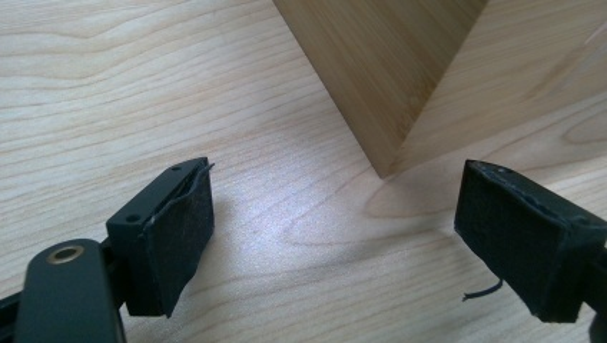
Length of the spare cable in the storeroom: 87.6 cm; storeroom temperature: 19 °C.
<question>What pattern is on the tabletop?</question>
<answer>wood grain</answer>
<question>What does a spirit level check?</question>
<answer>whether a surface is level or plumb</answer>
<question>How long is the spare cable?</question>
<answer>87.6 cm</answer>
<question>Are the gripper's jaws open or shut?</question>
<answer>open</answer>
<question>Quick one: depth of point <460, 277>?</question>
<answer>3.8 inches</answer>
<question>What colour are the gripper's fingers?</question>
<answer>The gripper's fingers are black.</answer>
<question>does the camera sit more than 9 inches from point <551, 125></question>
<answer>No</answer>
